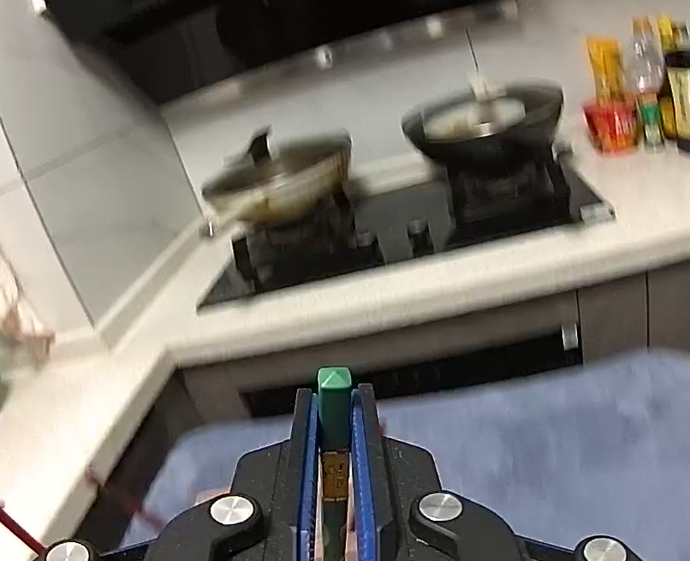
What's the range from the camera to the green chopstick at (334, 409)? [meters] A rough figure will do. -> About 0.11 m.
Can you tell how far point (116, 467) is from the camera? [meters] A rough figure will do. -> About 0.68 m.
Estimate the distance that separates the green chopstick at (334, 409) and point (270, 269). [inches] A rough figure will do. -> About 37 in.
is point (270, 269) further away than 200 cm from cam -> No.
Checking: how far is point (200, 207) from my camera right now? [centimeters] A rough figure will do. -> About 141 cm.
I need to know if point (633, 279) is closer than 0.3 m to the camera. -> No.
